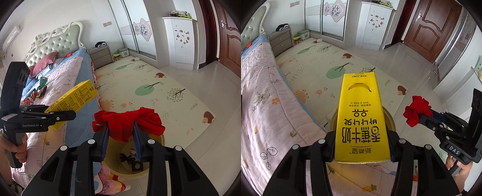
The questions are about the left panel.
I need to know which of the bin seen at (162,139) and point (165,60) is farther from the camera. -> That would be point (165,60).
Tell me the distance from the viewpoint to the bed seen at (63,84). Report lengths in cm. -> Estimated at 33.0 cm.
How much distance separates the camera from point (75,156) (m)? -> Maybe 0.060 m.
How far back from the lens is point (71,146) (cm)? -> 18.5 cm or so.
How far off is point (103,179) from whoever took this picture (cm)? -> It's 21.1 cm away.
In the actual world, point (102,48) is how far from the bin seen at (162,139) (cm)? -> 179.5 cm or so.
